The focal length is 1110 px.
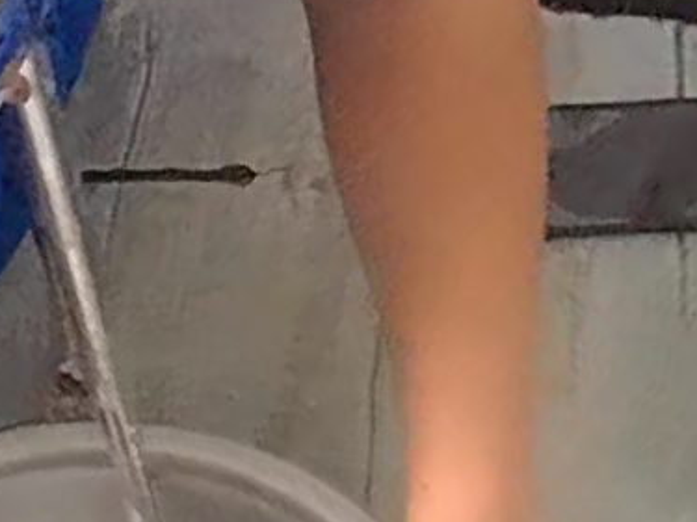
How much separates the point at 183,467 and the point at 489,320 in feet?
0.550

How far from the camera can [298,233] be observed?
24.23 inches

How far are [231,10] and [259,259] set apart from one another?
151mm

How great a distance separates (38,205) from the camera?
410 millimetres

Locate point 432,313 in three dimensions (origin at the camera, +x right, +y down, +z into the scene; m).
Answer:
(0.028, 0.018, 0.378)

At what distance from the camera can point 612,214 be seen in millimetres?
635

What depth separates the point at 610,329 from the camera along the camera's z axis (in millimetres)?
607

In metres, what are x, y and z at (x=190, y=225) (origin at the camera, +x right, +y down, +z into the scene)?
(-0.087, -0.019, 0.613)

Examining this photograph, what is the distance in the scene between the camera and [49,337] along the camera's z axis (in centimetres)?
57.6

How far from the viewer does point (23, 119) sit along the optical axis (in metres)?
0.402

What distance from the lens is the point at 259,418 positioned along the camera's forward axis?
57.1 centimetres

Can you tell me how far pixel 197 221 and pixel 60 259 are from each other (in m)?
0.199

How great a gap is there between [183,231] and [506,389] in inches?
10.77

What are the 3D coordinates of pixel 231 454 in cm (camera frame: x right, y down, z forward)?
(-5.0, 8.2, 46.6)

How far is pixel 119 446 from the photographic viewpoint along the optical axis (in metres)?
0.448

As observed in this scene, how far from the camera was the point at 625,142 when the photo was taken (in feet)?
2.106

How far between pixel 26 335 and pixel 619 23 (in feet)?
1.271

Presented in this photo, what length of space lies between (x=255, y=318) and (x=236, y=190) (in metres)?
0.074
